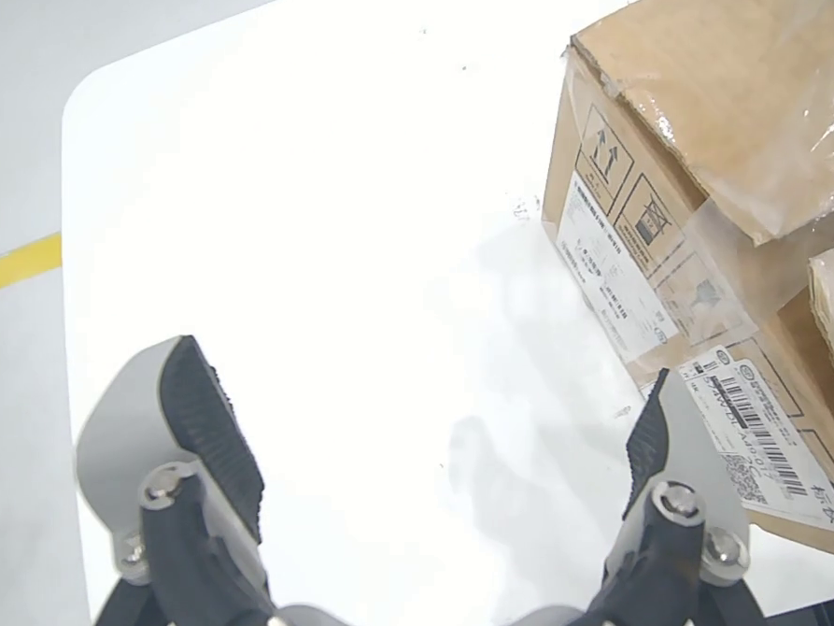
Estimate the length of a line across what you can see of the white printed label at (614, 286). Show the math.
True span ≈ 9.9 cm
Endpoints: (565, 207), (652, 347)
Span in the image = √((652 − 565)² + (347 − 207)²) = 165 px
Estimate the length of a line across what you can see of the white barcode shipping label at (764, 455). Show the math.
True span ≈ 8.9 cm
Endpoints: (705, 354), (805, 524)
Span in the image = √((805 − 705)² + (524 − 354)²) = 197 px
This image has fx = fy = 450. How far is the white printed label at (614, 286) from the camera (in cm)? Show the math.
Depth = focal length × true span ÷ span in the image = 450 × 9.9 ÷ 165 = 27.0 cm
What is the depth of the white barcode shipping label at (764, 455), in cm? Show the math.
Depth = focal length × true span ÷ span in the image = 450 × 8.9 ÷ 197 = 20.3 cm
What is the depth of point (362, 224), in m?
0.359
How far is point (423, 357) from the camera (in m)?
0.334
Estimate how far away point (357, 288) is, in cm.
35.0
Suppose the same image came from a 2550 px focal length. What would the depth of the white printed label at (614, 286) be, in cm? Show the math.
Depth = focal length × true span ÷ span in the image = 2550 × 9.9 ÷ 165 = 153.0 cm
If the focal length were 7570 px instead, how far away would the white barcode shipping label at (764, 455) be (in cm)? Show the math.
Depth = focal length × true span ÷ span in the image = 7570 × 8.9 ÷ 197 = 342.0 cm
